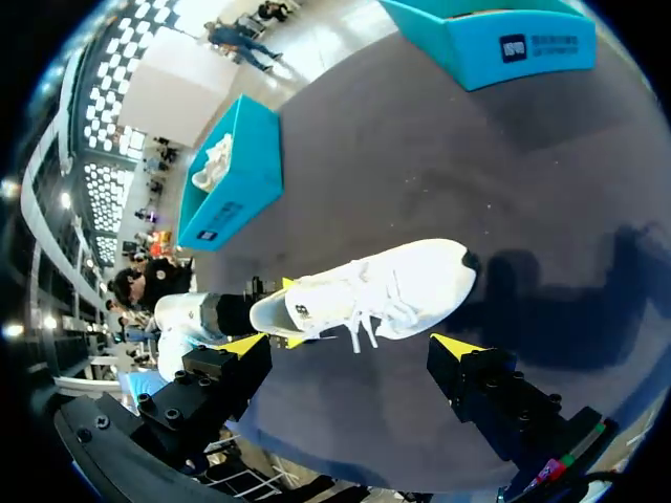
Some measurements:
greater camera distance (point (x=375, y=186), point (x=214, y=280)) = Point (x=214, y=280)
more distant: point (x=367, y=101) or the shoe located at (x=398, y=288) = Point (x=367, y=101)
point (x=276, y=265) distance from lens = 433 millimetres
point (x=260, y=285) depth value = 351 millimetres
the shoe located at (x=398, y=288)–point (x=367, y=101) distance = 366 millimetres
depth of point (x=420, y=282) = 209 millimetres
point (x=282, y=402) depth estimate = 393 millimetres
